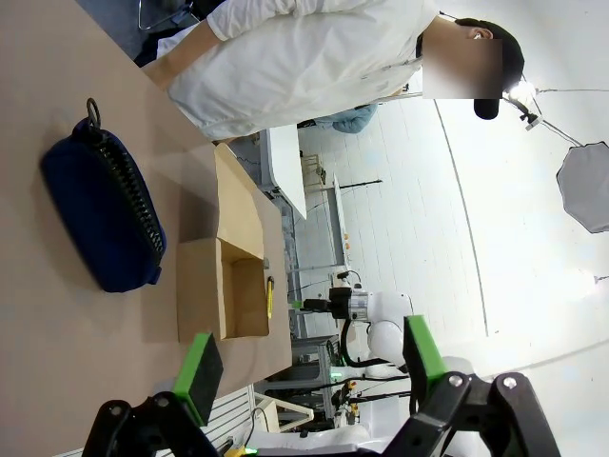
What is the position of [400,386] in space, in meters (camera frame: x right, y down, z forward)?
(0.900, 1.460, 3.001)

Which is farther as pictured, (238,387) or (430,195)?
(430,195)

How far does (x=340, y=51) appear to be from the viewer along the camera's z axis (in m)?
0.659

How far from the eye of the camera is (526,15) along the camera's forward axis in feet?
13.031

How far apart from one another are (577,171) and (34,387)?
1.783 metres

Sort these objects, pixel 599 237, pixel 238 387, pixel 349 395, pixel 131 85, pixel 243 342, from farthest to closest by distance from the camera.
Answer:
pixel 599 237
pixel 349 395
pixel 243 342
pixel 238 387
pixel 131 85

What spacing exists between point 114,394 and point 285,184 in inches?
47.88

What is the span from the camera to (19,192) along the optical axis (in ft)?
0.920

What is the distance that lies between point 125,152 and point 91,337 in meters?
0.233

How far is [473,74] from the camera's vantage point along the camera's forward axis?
0.705 meters

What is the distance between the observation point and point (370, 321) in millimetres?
940

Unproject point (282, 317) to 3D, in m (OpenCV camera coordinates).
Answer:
(-0.083, 0.289, 1.162)

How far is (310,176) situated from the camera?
14.142 ft

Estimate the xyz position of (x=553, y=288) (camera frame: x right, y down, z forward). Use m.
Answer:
(3.248, 0.715, 3.678)

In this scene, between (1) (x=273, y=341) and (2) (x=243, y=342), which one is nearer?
(2) (x=243, y=342)

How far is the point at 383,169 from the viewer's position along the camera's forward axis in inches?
184.72

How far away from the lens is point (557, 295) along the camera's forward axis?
363.5 cm

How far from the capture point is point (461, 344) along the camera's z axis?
3.926m

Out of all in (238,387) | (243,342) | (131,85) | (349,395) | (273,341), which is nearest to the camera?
(131,85)

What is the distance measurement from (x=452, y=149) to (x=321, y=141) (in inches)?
76.39

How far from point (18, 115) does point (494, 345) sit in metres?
4.713

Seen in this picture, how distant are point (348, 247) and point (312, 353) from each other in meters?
1.881

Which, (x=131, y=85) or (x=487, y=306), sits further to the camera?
(x=487, y=306)
